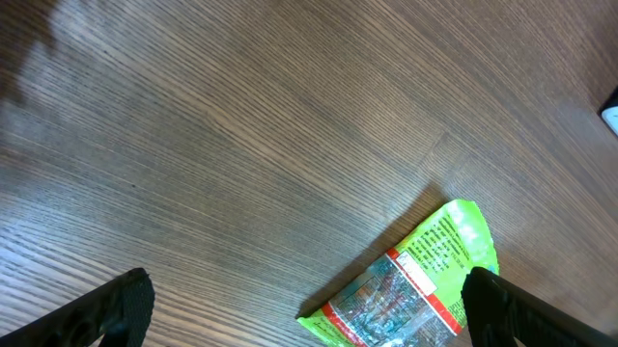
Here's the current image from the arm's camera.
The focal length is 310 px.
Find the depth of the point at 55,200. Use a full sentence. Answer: The point at 55,200 sits 196 mm from the camera.
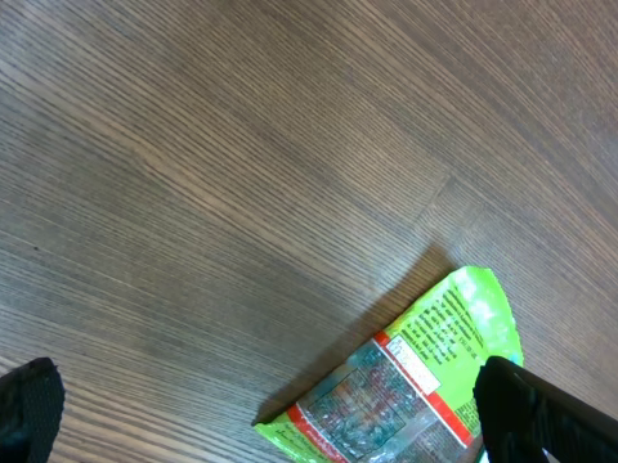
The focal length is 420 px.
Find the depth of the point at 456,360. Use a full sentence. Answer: The point at 456,360 sits 288 mm from the camera.
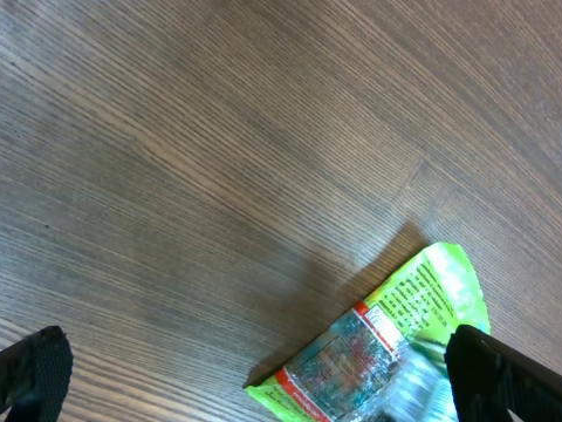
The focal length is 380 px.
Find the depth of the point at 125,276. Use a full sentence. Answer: The point at 125,276 sits 222 mm from the camera.
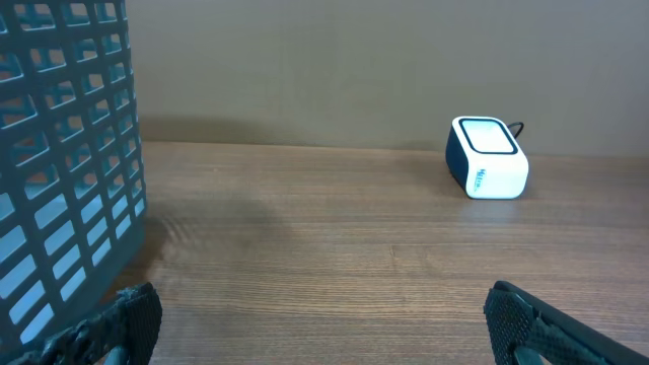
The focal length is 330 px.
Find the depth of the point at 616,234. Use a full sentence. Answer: The point at 616,234 sits 413 mm from the camera.
